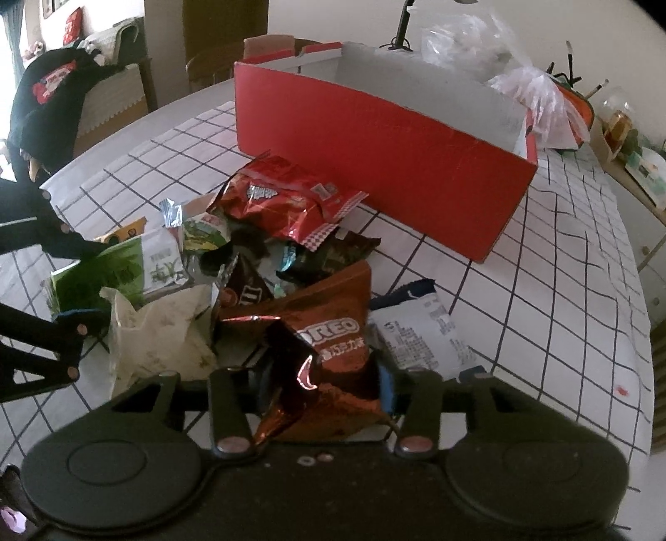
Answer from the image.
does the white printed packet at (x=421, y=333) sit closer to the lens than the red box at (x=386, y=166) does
Yes
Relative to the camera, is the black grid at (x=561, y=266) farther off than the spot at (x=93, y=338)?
Yes
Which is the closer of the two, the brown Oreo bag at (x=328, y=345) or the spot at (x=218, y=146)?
The brown Oreo bag at (x=328, y=345), by the look of it.
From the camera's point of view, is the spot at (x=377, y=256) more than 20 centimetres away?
Yes
